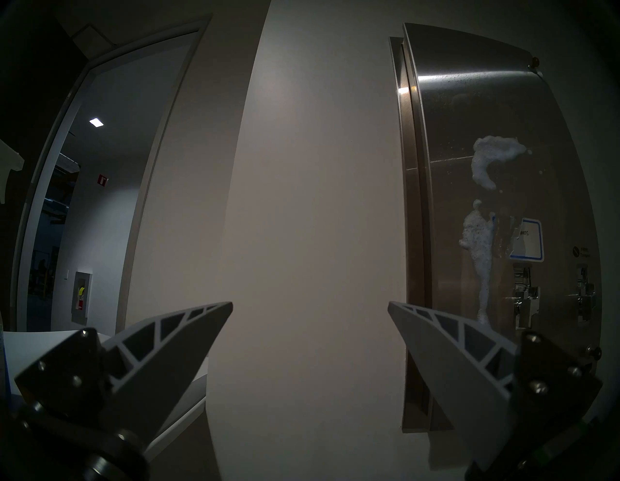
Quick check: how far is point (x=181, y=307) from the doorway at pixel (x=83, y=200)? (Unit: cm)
around 345.6 cm
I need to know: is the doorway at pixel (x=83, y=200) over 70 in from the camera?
yep
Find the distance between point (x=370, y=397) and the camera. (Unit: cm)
around 29.6 cm
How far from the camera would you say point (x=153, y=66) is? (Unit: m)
around 1.520 m
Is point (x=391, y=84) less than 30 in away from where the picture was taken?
yep
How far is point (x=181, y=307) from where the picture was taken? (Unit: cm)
around 61.2 cm
